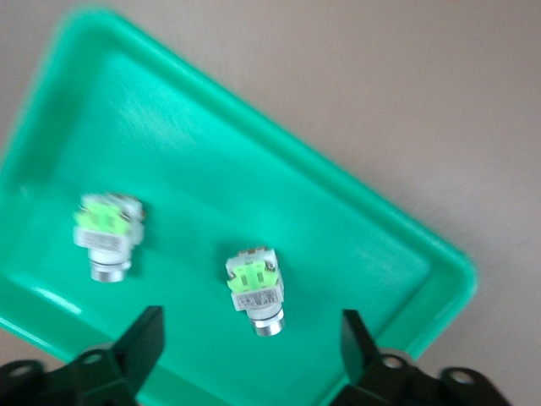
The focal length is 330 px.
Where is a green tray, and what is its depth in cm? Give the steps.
Pixel: (210, 152)
Opposite edges: (13, 139), (341, 365)
Size in pixels = sqrt((341 - 13)^2 + (365 - 139)^2) = 398 px
True size ≈ 30.8 cm
Depth = focal length * true size / size in pixels = 330 * 30.8 / 398 = 25.5 cm
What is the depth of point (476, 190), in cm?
24.8
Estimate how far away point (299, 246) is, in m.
0.260
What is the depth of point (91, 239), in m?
0.231
